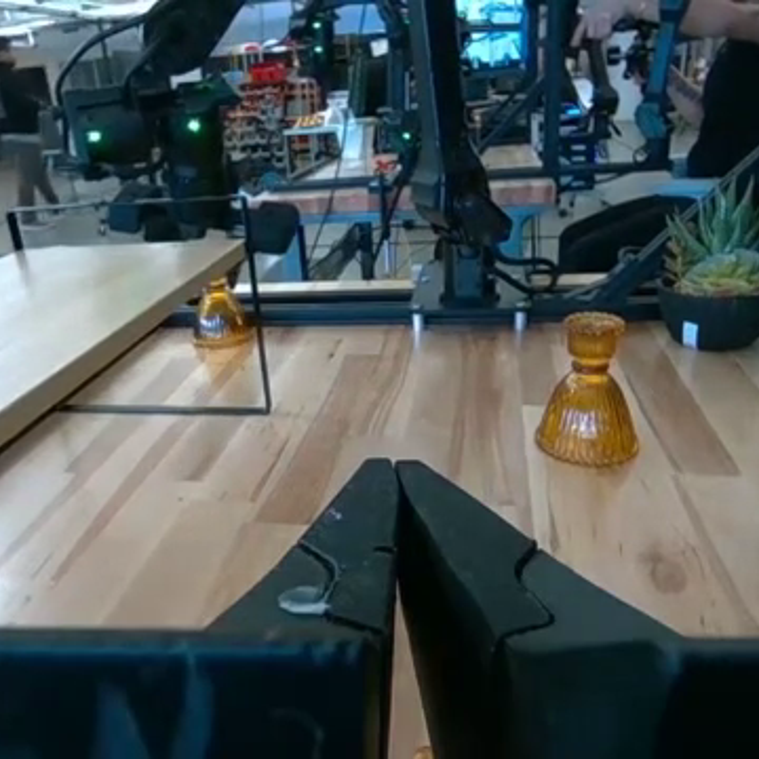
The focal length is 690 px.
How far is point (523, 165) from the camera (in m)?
2.003
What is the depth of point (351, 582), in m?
0.067
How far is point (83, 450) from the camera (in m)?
0.546
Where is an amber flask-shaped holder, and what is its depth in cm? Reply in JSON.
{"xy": [585, 435], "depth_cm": 46.0}
